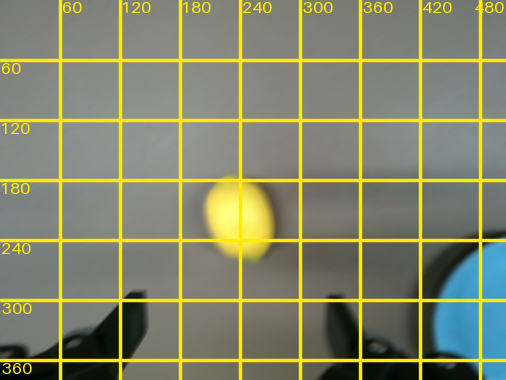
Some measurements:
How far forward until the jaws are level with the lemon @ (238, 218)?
~12.0 cm
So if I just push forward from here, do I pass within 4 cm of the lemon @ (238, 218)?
yes
